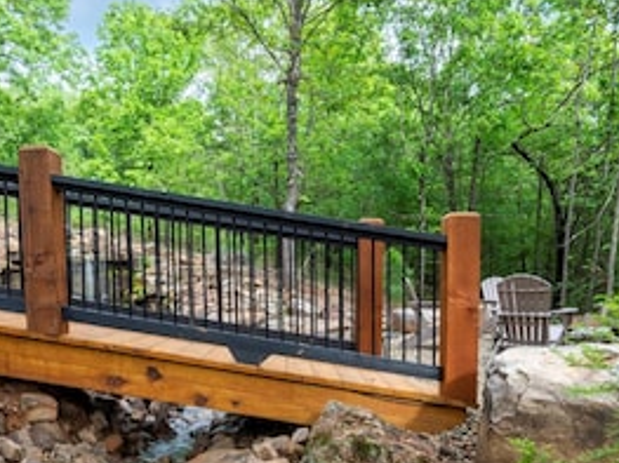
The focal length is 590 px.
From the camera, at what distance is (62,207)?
3831 millimetres

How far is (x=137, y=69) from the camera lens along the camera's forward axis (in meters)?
17.5

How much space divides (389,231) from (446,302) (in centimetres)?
57

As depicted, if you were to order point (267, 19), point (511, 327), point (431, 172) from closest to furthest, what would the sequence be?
1. point (511, 327)
2. point (267, 19)
3. point (431, 172)

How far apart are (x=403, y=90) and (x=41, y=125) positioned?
9.39 meters

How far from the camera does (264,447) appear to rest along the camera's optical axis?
3.47 metres

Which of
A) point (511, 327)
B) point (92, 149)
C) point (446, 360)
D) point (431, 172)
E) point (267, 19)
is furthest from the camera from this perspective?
point (92, 149)

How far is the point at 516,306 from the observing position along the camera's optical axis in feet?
19.5

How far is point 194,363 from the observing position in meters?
3.70

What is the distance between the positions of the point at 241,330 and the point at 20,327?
4.76ft

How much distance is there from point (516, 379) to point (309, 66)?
11046 millimetres

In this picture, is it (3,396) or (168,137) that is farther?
(168,137)

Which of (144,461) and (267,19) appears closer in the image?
(144,461)

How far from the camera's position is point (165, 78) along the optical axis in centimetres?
1723

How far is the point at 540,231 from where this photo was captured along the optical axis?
15.2 m

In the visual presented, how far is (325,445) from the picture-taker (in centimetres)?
303

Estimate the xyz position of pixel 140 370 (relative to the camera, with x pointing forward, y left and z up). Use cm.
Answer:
(372, 111, -92)

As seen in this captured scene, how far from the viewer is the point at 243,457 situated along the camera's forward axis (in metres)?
3.49

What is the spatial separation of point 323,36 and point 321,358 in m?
8.96

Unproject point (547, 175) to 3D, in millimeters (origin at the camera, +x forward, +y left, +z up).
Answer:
(13121, -4939, 1030)

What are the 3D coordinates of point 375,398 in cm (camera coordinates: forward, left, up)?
(364, -41, -107)

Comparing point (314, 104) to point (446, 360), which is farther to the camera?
point (314, 104)

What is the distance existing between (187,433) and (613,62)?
10.2m
